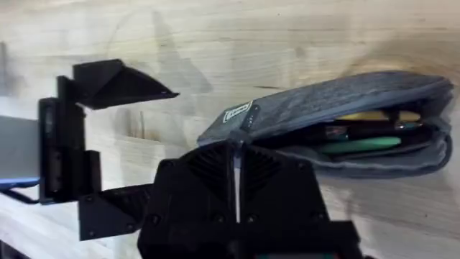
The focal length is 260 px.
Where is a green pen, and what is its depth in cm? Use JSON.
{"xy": [359, 144], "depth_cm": 23.4}
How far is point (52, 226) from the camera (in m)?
0.606
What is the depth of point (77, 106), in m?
0.275
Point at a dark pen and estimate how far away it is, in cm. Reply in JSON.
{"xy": [345, 132], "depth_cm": 23.6}
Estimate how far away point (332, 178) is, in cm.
29.7
